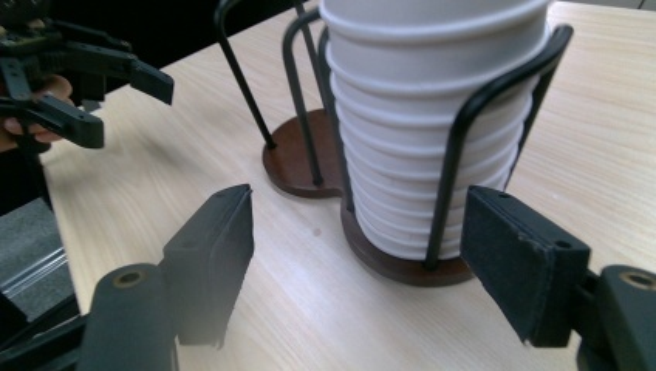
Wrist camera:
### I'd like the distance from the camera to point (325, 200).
The camera is 25.4 centimetres from point (325, 200).

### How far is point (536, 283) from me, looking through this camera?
Close to 7.0 centimetres.

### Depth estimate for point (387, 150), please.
It's about 13.8 centimetres away.

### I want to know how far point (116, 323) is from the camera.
Estimated at 5.3 centimetres.

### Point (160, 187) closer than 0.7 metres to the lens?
yes

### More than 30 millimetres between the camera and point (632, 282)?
yes

